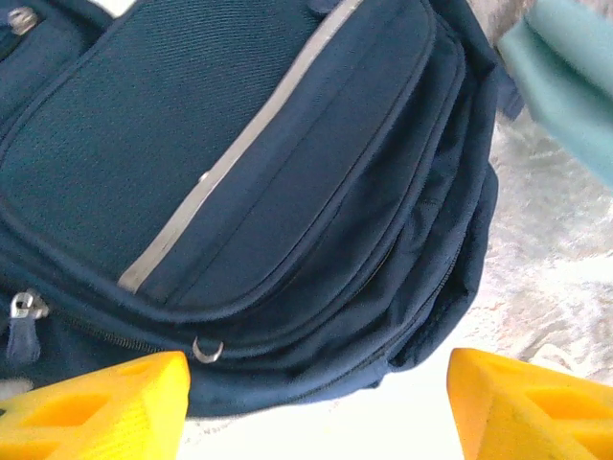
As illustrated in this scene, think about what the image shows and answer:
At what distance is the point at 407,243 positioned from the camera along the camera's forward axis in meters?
0.167

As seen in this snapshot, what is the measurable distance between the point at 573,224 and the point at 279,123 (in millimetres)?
266

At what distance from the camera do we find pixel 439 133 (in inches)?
7.30

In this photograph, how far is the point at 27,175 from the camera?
17.0 cm

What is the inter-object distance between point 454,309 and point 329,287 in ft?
0.273

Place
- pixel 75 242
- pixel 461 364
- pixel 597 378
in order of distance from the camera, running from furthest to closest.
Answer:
pixel 597 378, pixel 75 242, pixel 461 364

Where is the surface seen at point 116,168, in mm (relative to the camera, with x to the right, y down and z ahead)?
(-90, -29, 172)

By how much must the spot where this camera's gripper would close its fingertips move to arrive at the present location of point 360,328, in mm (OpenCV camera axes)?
(20, 7, 68)

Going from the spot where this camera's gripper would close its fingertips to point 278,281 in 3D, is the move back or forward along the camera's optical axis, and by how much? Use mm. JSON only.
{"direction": "forward", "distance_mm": 73}

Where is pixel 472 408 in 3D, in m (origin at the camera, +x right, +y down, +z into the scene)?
(0.035, 0.038, 0.080)

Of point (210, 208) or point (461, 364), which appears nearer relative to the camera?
point (461, 364)

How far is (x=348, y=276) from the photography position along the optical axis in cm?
15.9

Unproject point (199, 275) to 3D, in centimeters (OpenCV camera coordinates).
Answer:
(-4.7, 1.9, 15.9)

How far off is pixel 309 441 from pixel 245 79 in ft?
0.718

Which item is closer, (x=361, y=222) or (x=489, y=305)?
(x=361, y=222)

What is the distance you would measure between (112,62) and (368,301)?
0.173 m

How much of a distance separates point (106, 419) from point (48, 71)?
0.208m

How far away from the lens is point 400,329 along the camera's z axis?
161 millimetres

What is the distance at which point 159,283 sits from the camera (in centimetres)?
15.6

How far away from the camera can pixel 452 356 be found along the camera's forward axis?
0.297 ft

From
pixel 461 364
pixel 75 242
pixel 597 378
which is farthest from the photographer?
pixel 597 378

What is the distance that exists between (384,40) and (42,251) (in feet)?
0.629

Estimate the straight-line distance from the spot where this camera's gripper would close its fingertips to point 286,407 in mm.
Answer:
168

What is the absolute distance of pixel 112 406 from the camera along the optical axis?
65 mm

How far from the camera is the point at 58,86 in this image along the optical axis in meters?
0.185

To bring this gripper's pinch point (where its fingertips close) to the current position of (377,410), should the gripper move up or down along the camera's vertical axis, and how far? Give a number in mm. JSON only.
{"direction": "down", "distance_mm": 85}
